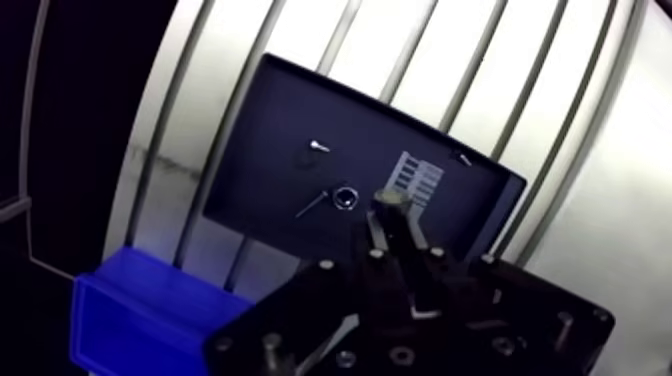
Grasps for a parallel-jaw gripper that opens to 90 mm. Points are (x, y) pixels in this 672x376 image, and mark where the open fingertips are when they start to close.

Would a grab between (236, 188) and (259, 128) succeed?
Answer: No

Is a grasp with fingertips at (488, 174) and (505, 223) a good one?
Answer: No

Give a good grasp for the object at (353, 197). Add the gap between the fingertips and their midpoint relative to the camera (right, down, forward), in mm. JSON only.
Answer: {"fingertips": [[336, 225], [361, 167]], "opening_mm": 49, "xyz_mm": [20, 4, 286]}

